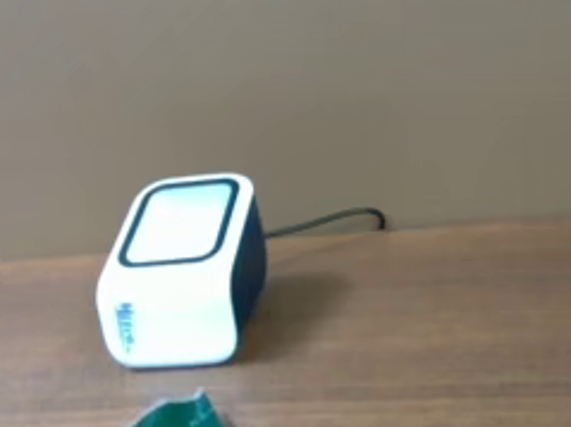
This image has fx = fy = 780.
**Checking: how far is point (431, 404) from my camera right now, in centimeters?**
41.5 centimeters

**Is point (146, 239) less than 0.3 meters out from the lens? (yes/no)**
no

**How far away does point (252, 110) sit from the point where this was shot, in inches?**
24.8 inches

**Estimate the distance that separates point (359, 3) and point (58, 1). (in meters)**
0.234 meters

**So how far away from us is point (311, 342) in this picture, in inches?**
19.9 inches

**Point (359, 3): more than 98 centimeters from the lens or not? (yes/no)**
no

